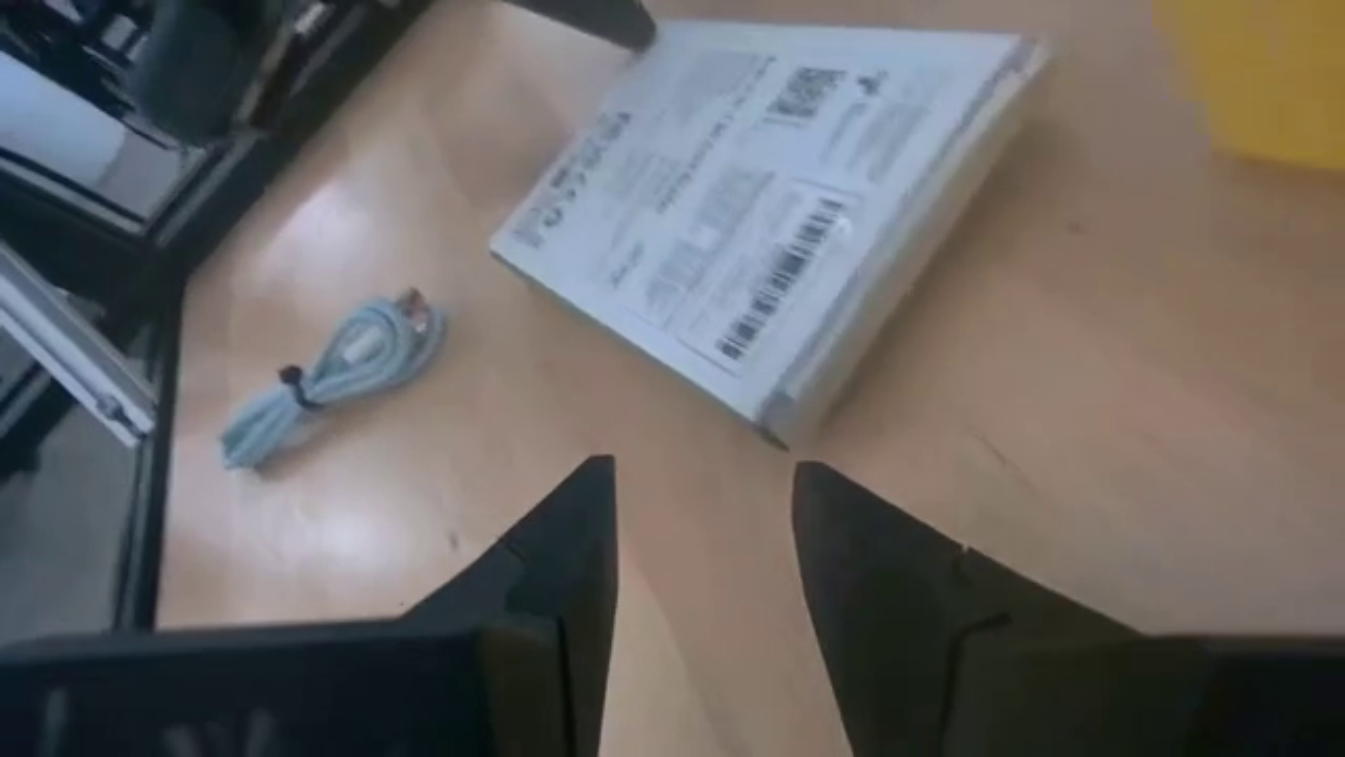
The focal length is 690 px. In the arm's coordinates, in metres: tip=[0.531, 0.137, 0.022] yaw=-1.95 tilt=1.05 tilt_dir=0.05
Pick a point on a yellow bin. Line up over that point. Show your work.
Yellow bin: at (1264, 45)
Going straight down, the gripper lands at: (797, 532)
Gap right in the image ≈ 0.082 m
Gap up in the image ≈ 0.038 m
Image right, in the arm's axes = (cos(yaw), sin(yaw)) = (cos(-1.95), sin(-1.95)) = (-0.370, -0.929)
Image up, in the arm's axes = (-sin(yaw), cos(yaw)) = (0.929, -0.370)
Move = gap right * image right + gap up * image up = 0.082 * (-0.370, -0.929) + 0.038 * (0.929, -0.370) = (0.005, -0.090) m
New position = tip + move = (0.531, 0.137) + (0.005, -0.090) = (0.536, 0.047) m
Distance to move = sqrt(0.005^2 + (-0.090)^2) = 0.090 m
Lined up already (within 0.02 m)? 0.090 >= 0.02, so no
